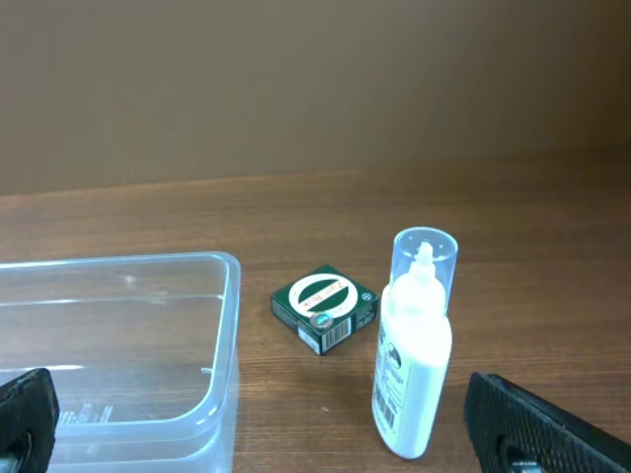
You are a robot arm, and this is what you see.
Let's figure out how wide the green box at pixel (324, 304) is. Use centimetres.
6.7 centimetres.

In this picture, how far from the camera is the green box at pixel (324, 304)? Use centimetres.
34.1 centimetres.

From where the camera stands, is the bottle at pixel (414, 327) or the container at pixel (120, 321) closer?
The bottle.

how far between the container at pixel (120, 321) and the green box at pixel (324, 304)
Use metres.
0.183 metres.

